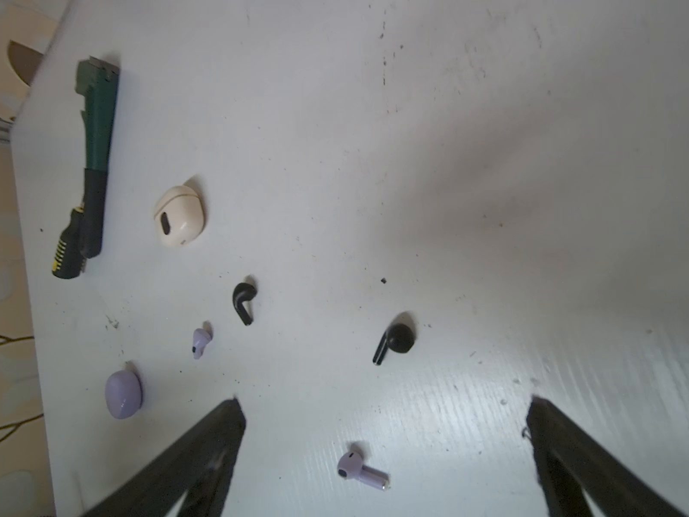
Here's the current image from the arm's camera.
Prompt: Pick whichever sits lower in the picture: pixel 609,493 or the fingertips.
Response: pixel 609,493

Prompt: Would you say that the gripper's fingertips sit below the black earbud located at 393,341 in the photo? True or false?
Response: true

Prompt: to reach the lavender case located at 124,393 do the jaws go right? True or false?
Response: false

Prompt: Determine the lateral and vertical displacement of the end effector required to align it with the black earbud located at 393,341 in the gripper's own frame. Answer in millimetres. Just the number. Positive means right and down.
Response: (7, 30)

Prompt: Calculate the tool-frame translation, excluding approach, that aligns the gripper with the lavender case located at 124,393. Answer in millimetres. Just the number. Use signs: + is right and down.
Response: (-281, 184)

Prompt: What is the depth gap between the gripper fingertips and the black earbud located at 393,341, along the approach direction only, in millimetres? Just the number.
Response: 65

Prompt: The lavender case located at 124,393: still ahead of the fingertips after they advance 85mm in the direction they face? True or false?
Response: true

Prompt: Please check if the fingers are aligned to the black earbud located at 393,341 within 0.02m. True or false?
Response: false

